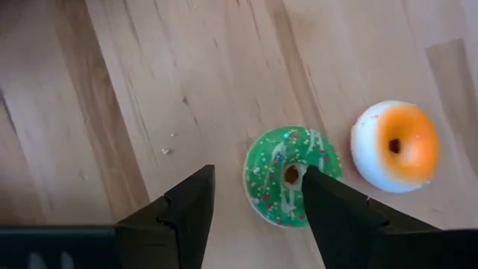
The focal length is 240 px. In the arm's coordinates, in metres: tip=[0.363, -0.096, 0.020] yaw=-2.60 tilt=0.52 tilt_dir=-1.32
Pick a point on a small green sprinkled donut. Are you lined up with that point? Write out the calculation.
Small green sprinkled donut: at (287, 175)
Going straight down, the gripper lands at: (263, 178)
Offset right in the image ≈ 0.009 m
Offset up in the image ≈ 0.001 m
Image right, in the arm's axes = (cos(yaw), sin(yaw)) = (cos(-2.60), sin(-2.60)) = (-0.857, -0.516)
Image up, in the arm's axes = (-sin(yaw), cos(yaw)) = (0.516, -0.857)
Move = offset right · image right + offset up · image up = 0.009 · (-0.857, -0.516) + 0.001 · (0.516, -0.857) = (-0.007, -0.006) m
Goal = tip + move = (0.363, -0.096) + (-0.007, -0.006) = (0.356, -0.102) m
Distance to move = √((-0.007)² + (-0.006)²) = 0.009 m
Lined up (within 0.02 m)? 0.009 < 0.02, so yes
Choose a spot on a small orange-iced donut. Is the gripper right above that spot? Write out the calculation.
Small orange-iced donut: at (395, 146)
Going straight down, the gripper lands at: (263, 178)
Offset right in the image ≈ 0.063 m
Offset up in the image ≈ 0.014 m
Image right, in the arm's axes = (cos(yaw), sin(yaw)) = (cos(-2.60), sin(-2.60)) = (-0.857, -0.516)
Image up, in the arm's axes = (-sin(yaw), cos(yaw)) = (0.516, -0.857)
Move = offset right · image right + offset up · image up = 0.063 · (-0.857, -0.516) + 0.014 · (0.516, -0.857) = (-0.047, -0.045) m
Goal = tip + move = (0.363, -0.096) + (-0.047, -0.045) = (0.316, -0.141) m
Distance to move = √((-0.047)² + (-0.045)²) = 0.065 m
Lined up (within 0.02 m)? 0.065 ≥ 0.02, so no
